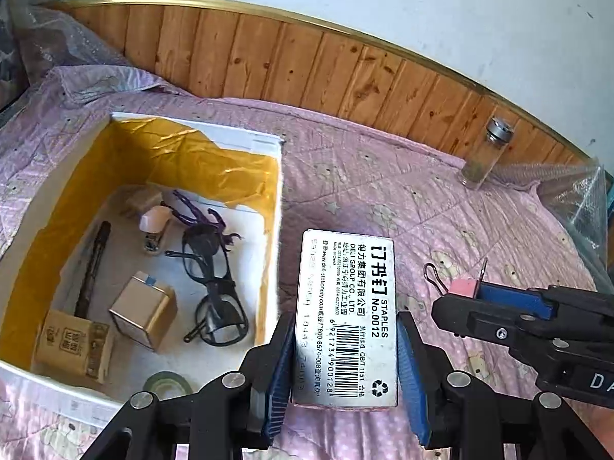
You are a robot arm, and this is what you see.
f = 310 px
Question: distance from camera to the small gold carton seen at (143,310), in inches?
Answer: approximately 8.7 inches

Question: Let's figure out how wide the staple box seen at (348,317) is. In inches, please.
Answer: approximately 1.5 inches

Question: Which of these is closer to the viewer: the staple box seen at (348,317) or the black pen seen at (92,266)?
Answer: the staple box

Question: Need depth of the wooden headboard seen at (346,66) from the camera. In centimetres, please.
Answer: approximately 61.3 centimetres

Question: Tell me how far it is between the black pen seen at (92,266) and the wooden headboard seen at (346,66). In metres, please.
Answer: approximately 0.608 metres

